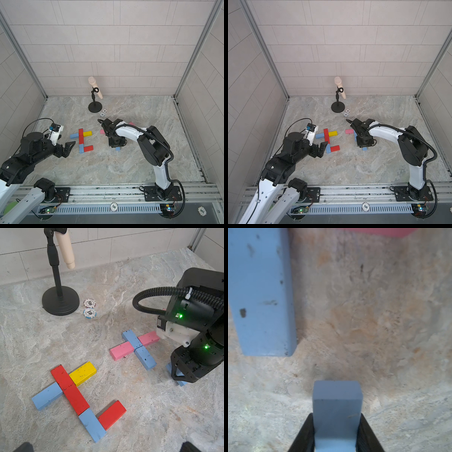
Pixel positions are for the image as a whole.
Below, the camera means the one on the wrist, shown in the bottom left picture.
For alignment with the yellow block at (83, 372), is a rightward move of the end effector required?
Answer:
No.
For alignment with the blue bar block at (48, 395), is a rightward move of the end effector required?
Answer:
No.
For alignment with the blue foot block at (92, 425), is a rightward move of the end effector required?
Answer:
No.
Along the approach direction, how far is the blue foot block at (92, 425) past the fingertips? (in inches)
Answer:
6.2
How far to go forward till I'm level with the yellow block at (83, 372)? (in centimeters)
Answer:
25.1
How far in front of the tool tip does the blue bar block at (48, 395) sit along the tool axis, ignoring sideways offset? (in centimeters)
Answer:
19.9
